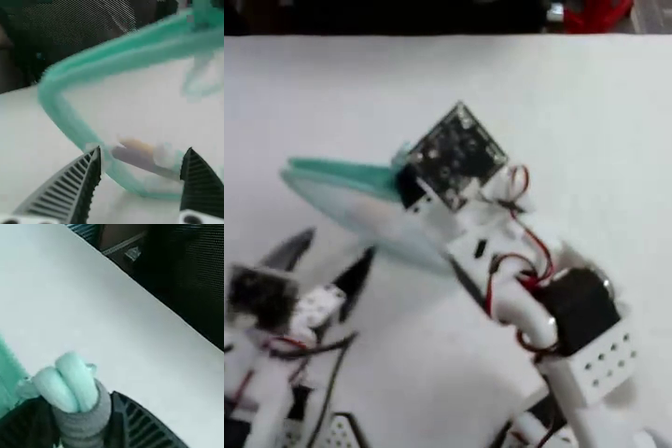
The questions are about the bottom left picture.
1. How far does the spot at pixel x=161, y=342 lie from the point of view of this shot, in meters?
approximately 0.482 m
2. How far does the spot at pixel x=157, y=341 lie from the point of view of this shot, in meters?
approximately 0.481 m
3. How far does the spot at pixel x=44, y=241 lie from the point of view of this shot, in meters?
approximately 0.538 m
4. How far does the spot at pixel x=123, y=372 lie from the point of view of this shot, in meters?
approximately 0.437 m
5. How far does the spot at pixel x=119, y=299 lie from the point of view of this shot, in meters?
approximately 0.508 m
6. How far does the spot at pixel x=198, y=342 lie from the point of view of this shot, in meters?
approximately 0.500 m
